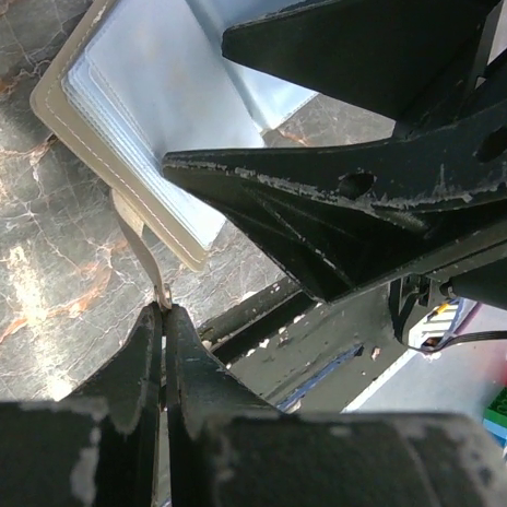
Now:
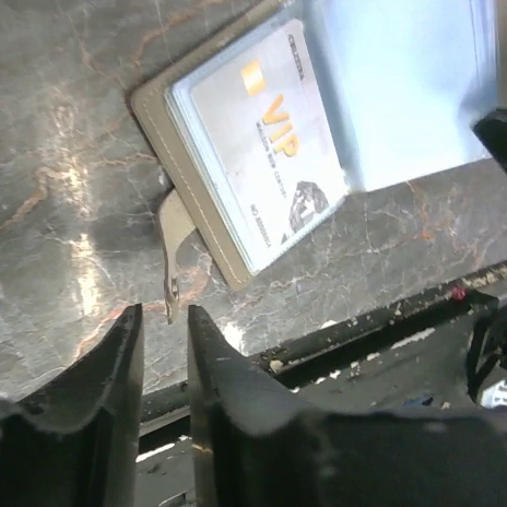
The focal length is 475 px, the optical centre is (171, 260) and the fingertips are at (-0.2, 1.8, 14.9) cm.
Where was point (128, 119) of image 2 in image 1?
out of view
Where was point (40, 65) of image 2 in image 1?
out of view
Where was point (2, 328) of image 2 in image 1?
out of view
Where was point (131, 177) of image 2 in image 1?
[0, 178]
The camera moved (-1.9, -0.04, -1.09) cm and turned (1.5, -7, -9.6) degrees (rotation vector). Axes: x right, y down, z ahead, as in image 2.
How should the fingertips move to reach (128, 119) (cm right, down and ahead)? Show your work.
Same point in image 1: out of view, so can't triangulate
Depth ≈ 17.6 cm
Right of the camera = (x - centre x) × depth / focal length = (128 - 171) × 17.6 / 475 = -1.6 cm
Down from the camera = (y - centre y) × depth / focal length = (119 - 260) × 17.6 / 475 = -5.2 cm
Offset = (right, down, depth) - fingertips = (-1.6, -5.2, 17.6) - (-0.2, 1.8, 14.9) = (-1.4, -7.0, 2.7) cm
Is that point where the fingertips would close? no
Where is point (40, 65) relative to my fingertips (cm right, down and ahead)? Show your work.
Same point in image 1: out of view, so can't triangulate
Depth ≈ 15.5 cm
Right of the camera = (x - centre x) × depth / focal length = (40 - 171) × 15.5 / 475 = -4.3 cm
Down from the camera = (y - centre y) × depth / focal length = (65 - 260) × 15.5 / 475 = -6.4 cm
Offset = (right, down, depth) - fingertips = (-4.3, -6.4, 15.5) - (-0.2, 1.8, 14.9) = (-4.1, -8.2, 0.6) cm
Is that point where the fingertips would close? no
